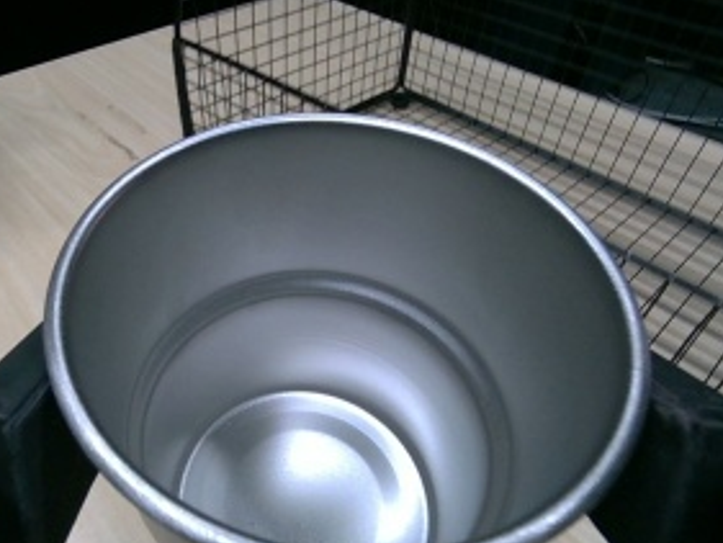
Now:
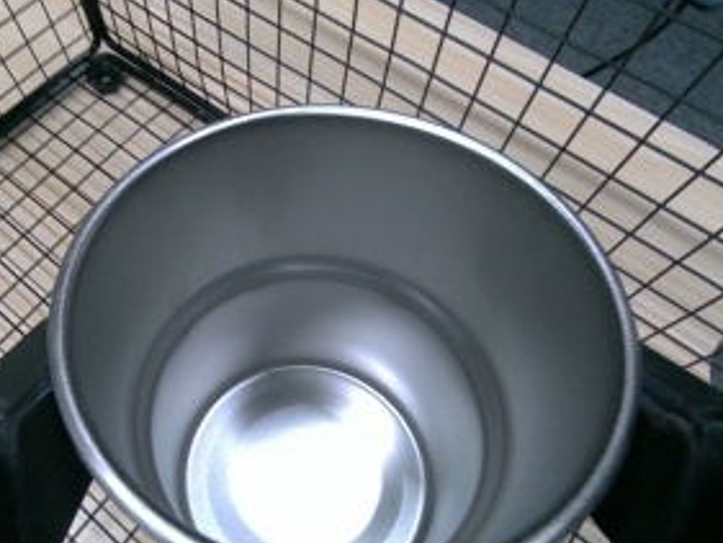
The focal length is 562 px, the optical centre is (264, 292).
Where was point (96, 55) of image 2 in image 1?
[395, 91]
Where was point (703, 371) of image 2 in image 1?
out of view
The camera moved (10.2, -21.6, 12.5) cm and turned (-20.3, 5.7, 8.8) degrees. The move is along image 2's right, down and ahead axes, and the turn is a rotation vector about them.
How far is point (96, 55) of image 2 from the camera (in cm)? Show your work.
In image 1: (395, 91)
Lens distortion: small
Corrected for the turn = (395, 91) rotated by (20.3, -5.7, -8.8) degrees = (304, -191)
Disparity in y = -191 - 55 = -246 px
Pixels from centre = -191 - 292 = -483 px
Depth = (focal length × move down - pixels from centre × move ahead) / disparity = (562 × (-21.6) - (-483) × 12.5) / (-246) = (-12139.2 - (-6037.5)) / (-246) = -6101.7 / (-246) = 24.8 cm
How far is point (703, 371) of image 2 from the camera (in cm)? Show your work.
In image 1: out of view, so can't triangulate
Depth ≈ 18.9 cm
